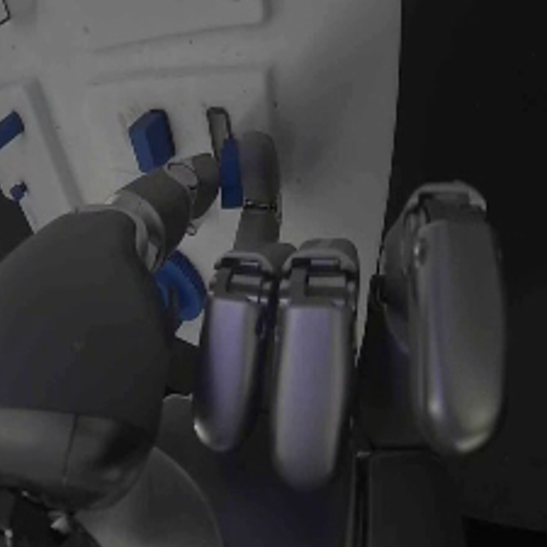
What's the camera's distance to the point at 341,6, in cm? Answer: 10.2 centimeters
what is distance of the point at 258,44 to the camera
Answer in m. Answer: 0.121 meters
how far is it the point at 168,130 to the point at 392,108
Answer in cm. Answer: 10.5 centimeters
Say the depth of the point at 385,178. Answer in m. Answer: 0.138 meters
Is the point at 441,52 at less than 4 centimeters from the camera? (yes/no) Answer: no
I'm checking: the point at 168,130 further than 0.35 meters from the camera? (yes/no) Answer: no
